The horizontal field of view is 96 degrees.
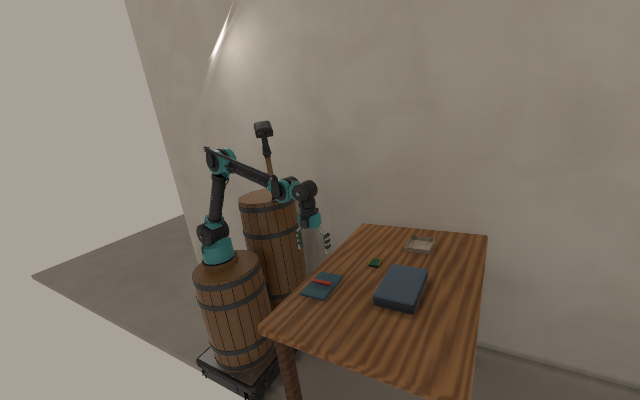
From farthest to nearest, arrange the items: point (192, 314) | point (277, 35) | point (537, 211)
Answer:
point (192, 314) > point (277, 35) > point (537, 211)

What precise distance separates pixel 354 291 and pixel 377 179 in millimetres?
807

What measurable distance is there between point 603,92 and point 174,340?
2.86 m

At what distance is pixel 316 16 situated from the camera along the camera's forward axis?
5.457ft

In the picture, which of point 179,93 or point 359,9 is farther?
point 179,93

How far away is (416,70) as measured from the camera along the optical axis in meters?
1.49

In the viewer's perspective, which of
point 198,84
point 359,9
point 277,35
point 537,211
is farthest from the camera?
point 198,84

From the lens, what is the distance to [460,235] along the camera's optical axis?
1537mm

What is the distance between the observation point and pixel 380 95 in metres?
1.62

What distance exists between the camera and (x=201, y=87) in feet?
7.56

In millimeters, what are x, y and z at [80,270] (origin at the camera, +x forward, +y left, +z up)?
(3572, 2926, -861)

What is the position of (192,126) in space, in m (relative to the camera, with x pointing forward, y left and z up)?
(2.505, 1.092, 0.630)

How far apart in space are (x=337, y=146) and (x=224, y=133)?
101.4 cm

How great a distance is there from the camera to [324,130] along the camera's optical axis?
1.87 m

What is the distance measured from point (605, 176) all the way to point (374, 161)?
3.404ft

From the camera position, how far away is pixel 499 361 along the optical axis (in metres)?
1.68

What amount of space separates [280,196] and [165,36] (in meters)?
2.06

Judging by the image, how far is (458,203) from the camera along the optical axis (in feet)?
5.22

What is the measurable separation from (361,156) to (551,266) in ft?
3.72

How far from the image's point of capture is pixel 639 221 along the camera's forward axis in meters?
1.24

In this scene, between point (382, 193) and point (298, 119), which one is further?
point (298, 119)

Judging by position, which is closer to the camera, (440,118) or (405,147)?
(440,118)

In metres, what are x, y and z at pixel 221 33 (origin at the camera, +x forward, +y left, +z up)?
(2.039, 0.687, 1.161)
